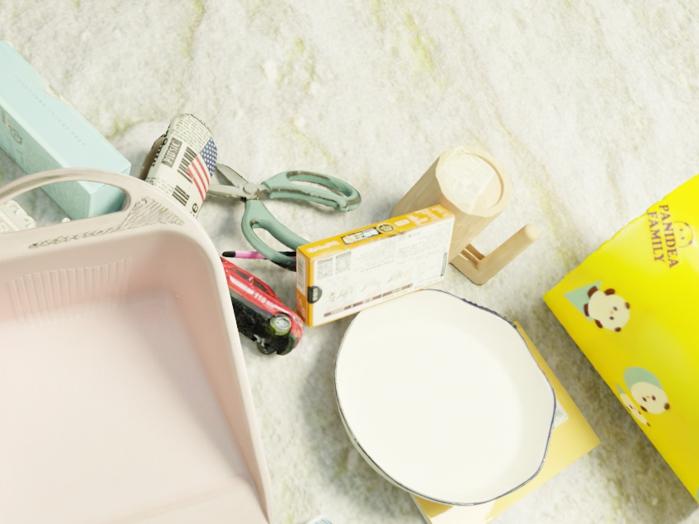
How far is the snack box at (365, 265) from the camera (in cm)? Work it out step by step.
Opposite edges: (295, 289), (451, 241)
Actual size ≈ 14.7 cm
Apparent size = √((451 − 295)² + (289 − 241)²) = 163 px
Focal length ≈ 760 px
Depth = focal length × actual size / apparent size = 760 × 14.7 / 163 = 68.5 cm
